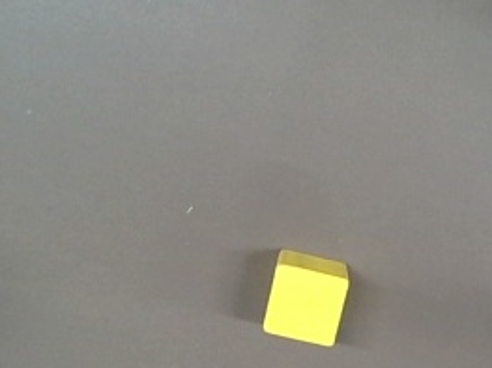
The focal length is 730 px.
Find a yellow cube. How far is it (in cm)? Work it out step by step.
Location: (309, 286)
Opposite edges: (272, 290), (344, 306)
Size in pixels = √((344 − 272)² + (306 − 290)²) = 74 px
True size ≈ 4.9 cm
Depth = focal length × true size ÷ size in pixels = 730 × 4.9 ÷ 74 = 48.3 cm
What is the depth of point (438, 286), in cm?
53.5
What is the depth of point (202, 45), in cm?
49.4
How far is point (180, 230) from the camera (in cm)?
52.6
